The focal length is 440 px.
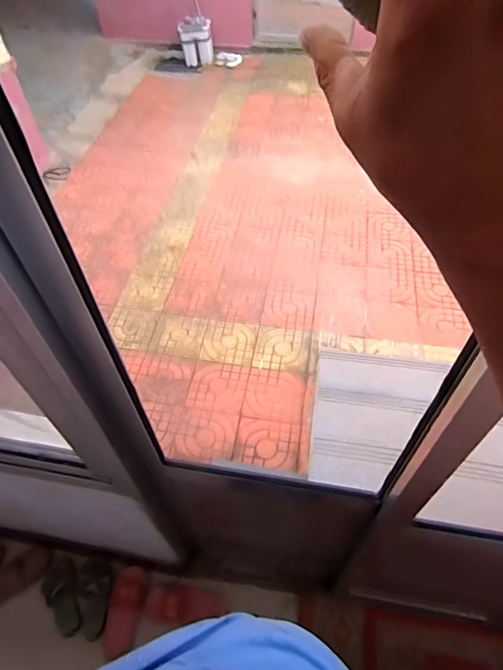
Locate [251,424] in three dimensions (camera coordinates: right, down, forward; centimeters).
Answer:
(-0.2, 48.7, 239.6)

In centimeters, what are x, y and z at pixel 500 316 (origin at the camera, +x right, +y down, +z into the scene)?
(12.8, -0.9, 22.8)

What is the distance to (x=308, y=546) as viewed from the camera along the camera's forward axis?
147.4cm

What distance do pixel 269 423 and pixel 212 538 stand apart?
92.5 centimetres

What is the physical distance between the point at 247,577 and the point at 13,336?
136.7cm

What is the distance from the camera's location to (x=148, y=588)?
5.087 feet

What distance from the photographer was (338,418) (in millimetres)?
2065

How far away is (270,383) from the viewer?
2609 mm

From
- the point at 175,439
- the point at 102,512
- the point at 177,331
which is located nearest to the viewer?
the point at 102,512

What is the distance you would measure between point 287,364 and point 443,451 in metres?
2.061

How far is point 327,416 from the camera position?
6.880ft

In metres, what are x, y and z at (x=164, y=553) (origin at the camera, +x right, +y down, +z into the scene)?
(-0.298, 0.748, 1.515)

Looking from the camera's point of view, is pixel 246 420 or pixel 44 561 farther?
pixel 246 420

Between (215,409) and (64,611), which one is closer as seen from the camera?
(64,611)

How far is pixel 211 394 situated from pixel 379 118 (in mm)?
2202

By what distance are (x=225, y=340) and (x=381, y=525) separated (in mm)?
2028

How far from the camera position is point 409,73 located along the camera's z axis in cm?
18.6

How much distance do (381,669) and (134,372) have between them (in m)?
1.757

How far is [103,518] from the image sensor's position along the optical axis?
1416 mm

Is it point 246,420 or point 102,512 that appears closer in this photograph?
point 102,512

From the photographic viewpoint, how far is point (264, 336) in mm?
2930

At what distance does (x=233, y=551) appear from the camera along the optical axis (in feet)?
5.056

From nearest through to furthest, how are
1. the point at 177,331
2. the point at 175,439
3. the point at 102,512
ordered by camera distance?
the point at 102,512 → the point at 175,439 → the point at 177,331
